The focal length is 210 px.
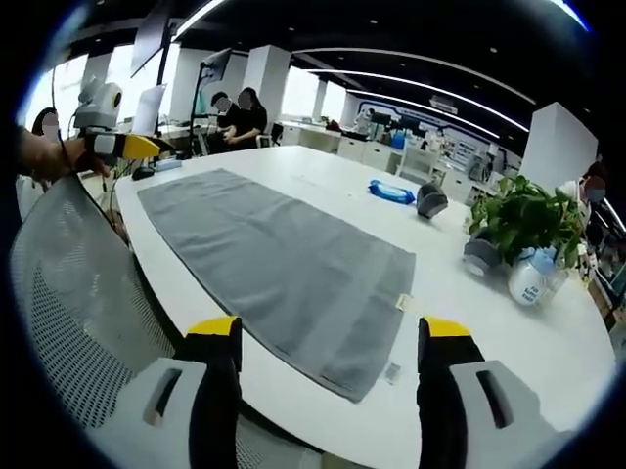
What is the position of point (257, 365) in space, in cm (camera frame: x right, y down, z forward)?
(-7.2, 14.9, 17.6)

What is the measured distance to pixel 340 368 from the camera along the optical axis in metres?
0.19

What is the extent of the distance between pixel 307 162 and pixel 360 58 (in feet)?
15.30

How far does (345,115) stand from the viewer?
19.882 ft

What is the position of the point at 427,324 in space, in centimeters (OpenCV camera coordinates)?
(5.4, 5.1, 9.0)

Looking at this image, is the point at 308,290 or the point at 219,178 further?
the point at 219,178

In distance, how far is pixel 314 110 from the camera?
5817 mm

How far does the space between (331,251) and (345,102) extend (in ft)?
22.79

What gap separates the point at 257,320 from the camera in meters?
0.23

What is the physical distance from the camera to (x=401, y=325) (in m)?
0.26

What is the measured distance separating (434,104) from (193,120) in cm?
621.1

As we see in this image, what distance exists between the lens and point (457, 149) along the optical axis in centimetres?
475.1

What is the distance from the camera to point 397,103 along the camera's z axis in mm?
5400

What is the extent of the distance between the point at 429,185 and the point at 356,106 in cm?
648.9

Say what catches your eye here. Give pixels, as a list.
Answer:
- white mesh chair (72,293)

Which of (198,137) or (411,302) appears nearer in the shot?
(411,302)

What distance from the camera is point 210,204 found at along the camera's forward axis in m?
0.44
